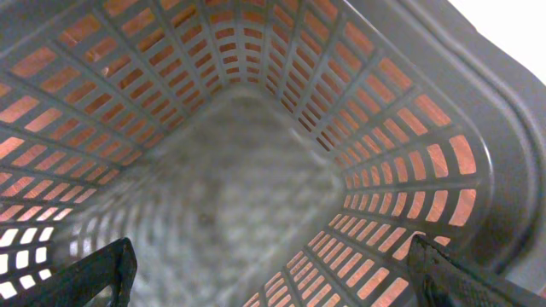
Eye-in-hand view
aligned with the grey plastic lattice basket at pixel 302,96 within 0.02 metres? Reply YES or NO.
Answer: NO
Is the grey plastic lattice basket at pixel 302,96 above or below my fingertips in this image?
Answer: above
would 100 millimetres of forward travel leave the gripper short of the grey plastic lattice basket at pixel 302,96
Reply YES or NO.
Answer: YES
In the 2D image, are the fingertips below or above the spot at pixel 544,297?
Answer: above
